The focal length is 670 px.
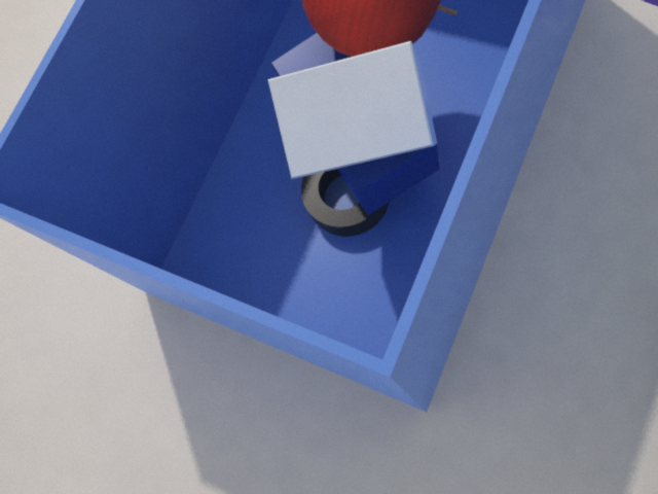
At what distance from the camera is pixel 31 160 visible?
31.2cm

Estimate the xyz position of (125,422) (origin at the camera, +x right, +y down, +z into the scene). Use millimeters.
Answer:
(-128, 111, 424)

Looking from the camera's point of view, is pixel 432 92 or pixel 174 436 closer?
pixel 174 436

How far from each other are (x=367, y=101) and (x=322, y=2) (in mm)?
69

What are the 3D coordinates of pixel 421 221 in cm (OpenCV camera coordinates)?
(5.7, -1.6, 41.9)

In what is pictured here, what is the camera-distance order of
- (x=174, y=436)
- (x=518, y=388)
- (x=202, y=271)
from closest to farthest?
(x=518, y=388) < (x=174, y=436) < (x=202, y=271)

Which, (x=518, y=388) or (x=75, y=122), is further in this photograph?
(x=518, y=388)

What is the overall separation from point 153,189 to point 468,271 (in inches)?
7.73

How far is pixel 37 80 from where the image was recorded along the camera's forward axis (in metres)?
0.301

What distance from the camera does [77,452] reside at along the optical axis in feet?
1.393

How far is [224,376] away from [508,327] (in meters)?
0.175

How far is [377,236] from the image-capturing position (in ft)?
1.386

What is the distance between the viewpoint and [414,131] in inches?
11.29

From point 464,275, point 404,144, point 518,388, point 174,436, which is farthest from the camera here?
point 174,436

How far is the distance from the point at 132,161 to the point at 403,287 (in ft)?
0.576

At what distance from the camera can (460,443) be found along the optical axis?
378mm

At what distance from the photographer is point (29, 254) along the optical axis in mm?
477

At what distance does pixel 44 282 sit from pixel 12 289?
0.97 inches

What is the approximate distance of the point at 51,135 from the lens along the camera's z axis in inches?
12.56

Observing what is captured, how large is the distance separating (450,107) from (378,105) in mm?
165

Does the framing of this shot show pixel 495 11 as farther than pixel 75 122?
Yes

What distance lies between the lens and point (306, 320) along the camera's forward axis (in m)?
0.416

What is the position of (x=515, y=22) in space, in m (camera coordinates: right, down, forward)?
(0.124, -0.150, 0.447)
